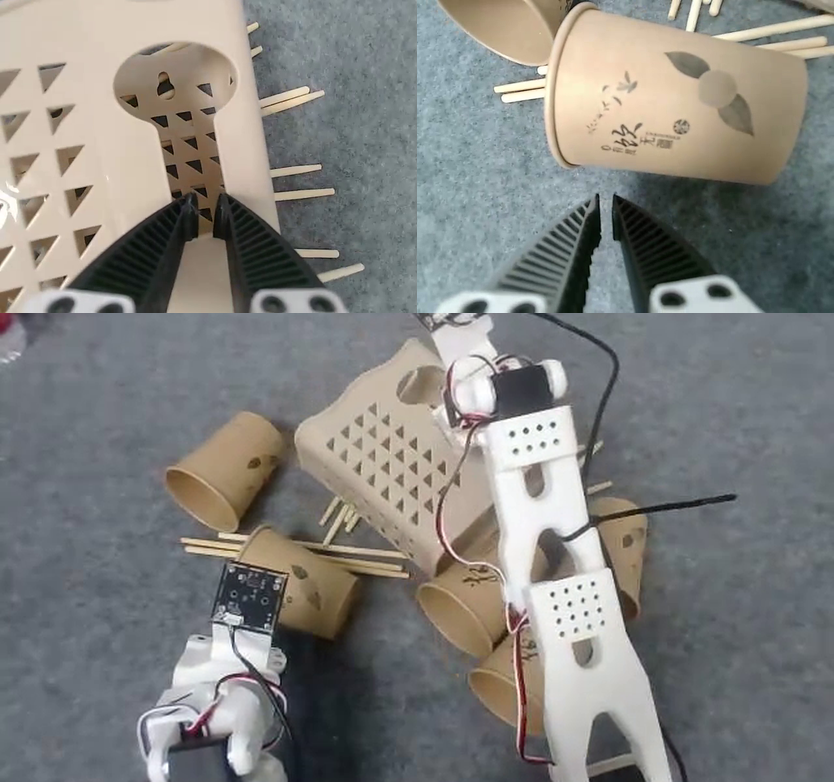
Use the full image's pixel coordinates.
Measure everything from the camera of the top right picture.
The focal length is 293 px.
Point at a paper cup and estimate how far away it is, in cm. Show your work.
Pixel: (678, 97)
Opposite edges: (545, 79), (800, 124)
Size in pixels = sqrt((800 - 545)^2 + (124 - 79)^2) = 259 px
True size: about 8.1 cm
Distance = focal length * true size / size in pixels = 293 * 8.1 / 259 = 9.2 cm
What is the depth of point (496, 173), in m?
0.17
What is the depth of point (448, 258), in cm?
16.7
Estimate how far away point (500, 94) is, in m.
0.19
